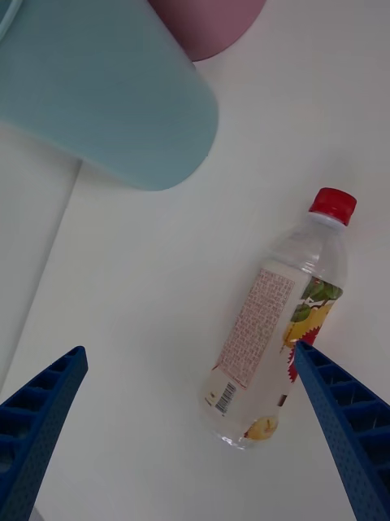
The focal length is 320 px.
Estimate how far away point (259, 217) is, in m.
0.32
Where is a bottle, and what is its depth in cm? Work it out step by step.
Location: (277, 326)
Edges: (222, 439), (344, 192)
Apparent size = sqrt((344 - 222)^2 + (439 - 192)^2) = 275 px
Actual size ≈ 20.8 cm
Depth = focal length * actual size / apparent size = 320 * 20.8 / 275 = 24.2 cm
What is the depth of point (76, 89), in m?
0.22
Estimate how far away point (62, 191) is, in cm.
50.7
